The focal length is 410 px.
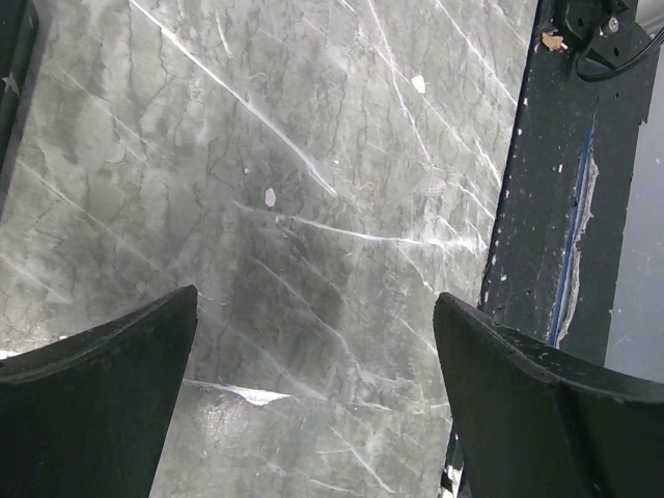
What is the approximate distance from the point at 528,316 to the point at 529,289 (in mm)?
17

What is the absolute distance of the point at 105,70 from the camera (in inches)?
6.12

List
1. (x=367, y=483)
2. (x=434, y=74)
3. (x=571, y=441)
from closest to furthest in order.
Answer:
1. (x=571, y=441)
2. (x=367, y=483)
3. (x=434, y=74)

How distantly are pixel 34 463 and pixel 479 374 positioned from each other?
95 mm

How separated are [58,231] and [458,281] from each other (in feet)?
0.63

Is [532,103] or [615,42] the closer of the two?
[532,103]

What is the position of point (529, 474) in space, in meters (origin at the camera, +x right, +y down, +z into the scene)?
(0.038, 0.043, 0.077)

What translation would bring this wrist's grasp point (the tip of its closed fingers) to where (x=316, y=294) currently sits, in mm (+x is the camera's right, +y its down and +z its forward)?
(-1, 2, 42)

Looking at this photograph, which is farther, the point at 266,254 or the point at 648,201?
the point at 648,201

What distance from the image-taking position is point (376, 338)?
205 mm

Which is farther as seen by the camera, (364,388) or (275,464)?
(364,388)

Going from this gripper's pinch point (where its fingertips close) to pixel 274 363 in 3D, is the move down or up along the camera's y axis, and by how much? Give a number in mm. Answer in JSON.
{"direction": "down", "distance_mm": 33}

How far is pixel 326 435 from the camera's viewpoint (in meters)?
0.19

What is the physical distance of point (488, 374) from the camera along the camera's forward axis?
97mm

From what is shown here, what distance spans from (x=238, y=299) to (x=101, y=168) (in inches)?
2.92

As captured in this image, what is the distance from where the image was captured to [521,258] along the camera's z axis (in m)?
0.25

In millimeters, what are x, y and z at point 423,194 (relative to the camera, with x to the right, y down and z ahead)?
(50, -31, 219)

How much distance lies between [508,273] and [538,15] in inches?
6.71

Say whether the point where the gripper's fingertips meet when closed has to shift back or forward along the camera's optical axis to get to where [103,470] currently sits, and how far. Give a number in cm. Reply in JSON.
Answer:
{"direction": "back", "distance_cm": 6.0}

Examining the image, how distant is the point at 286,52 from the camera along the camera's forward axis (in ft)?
0.61

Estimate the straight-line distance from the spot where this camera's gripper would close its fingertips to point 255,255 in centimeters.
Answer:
4.3

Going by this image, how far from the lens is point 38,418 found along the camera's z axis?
69 millimetres

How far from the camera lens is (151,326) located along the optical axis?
0.11 m

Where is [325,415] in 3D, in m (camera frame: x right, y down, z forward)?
(-0.003, 0.078, 0.192)

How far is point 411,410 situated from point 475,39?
21.5 cm

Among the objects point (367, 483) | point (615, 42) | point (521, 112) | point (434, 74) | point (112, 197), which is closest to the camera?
point (112, 197)

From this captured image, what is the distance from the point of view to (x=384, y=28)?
21.1cm
